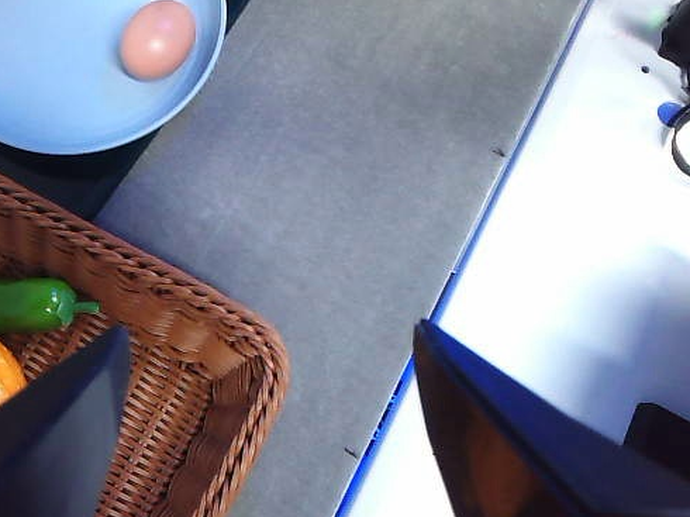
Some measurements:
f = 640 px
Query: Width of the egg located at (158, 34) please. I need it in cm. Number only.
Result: 4.9
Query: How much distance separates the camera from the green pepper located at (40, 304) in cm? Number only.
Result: 35.6
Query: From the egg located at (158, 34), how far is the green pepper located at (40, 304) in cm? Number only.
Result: 18.6
